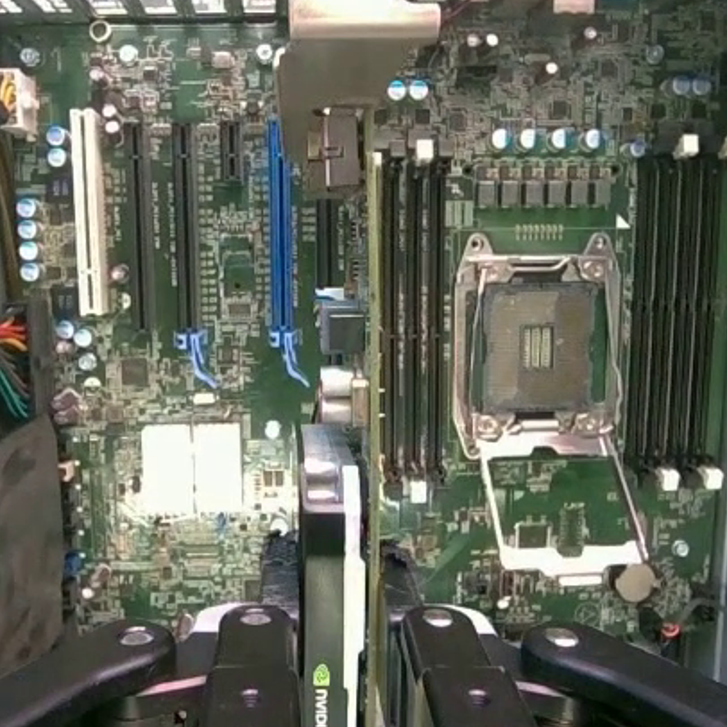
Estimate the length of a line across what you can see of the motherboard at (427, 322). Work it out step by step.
True span ≈ 30.4 cm
Edges: (55, 351), (726, 300)
Apparent span = sqrt((726 - 55)^2 + (351 - 300)^2) = 673 px
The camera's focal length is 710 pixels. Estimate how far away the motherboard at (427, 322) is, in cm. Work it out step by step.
Depth = focal length * true span / apparent span = 710 * 30.4 / 673 = 32.1 cm
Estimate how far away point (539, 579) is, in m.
0.337
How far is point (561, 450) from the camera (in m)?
0.315
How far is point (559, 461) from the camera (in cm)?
33.0
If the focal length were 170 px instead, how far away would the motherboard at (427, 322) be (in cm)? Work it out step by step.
Depth = focal length * true span / apparent span = 170 * 30.4 / 673 = 7.7 cm
